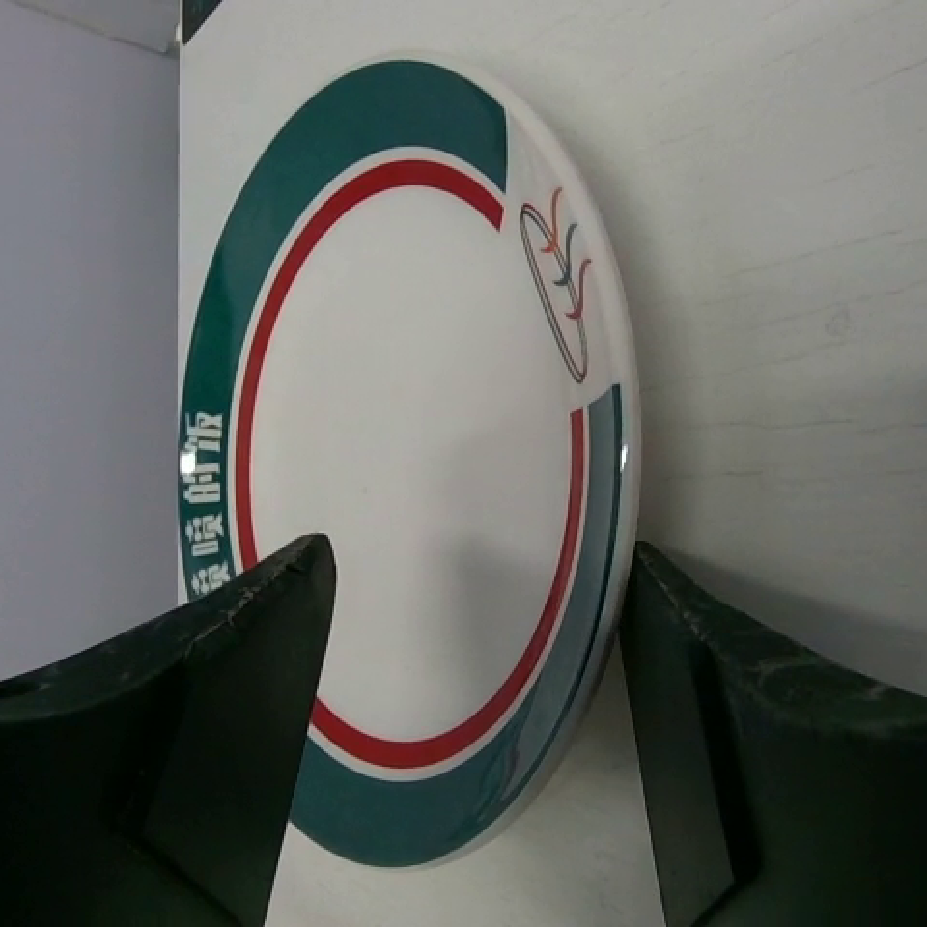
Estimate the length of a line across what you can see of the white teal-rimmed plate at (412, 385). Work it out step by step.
Physical size ≈ 18.2 cm
Opposite edges: (409, 58), (409, 864)
Size in pixels = 864 - 58 = 806 px
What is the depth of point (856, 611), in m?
0.12
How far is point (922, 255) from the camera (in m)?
0.11
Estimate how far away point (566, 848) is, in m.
0.17
